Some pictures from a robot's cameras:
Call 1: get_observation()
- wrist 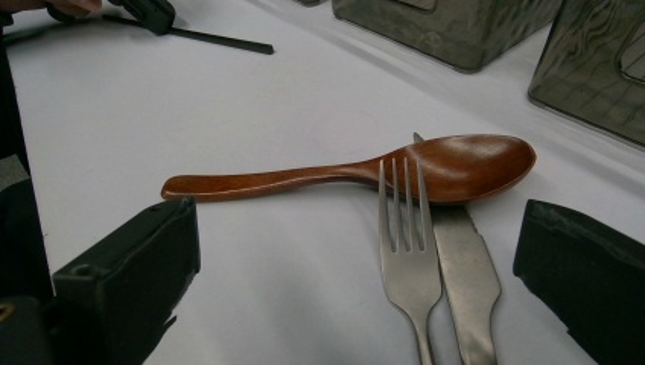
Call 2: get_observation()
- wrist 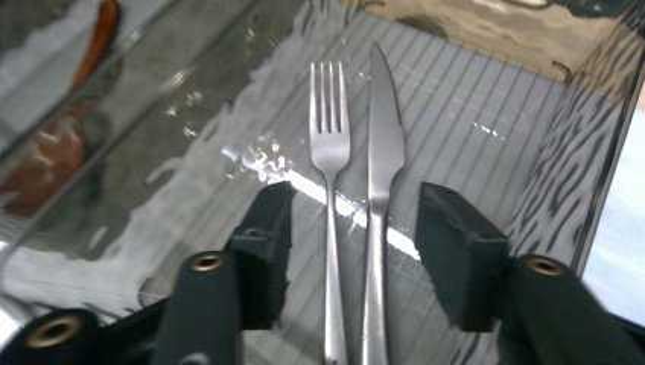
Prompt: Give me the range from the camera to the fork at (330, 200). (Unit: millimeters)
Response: The fork at (330, 200) sits about 183 millimetres away.

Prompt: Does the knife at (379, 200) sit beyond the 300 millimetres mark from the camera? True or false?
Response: False.

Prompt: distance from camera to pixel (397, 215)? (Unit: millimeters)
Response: The camera is 178 millimetres from pixel (397, 215).

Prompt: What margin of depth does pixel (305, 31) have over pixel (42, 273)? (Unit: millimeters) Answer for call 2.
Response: About 79 millimetres.

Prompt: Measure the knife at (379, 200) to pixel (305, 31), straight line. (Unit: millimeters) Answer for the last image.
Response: 110 millimetres or so.

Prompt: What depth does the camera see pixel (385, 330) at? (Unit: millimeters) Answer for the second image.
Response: I'd say 153 millimetres.

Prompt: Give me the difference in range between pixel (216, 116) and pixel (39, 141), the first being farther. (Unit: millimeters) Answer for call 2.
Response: Estimated 35 millimetres.

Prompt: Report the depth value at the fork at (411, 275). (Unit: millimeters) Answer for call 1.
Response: 135 millimetres from the camera.

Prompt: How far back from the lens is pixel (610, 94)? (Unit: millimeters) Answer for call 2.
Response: Somewhere near 132 millimetres.

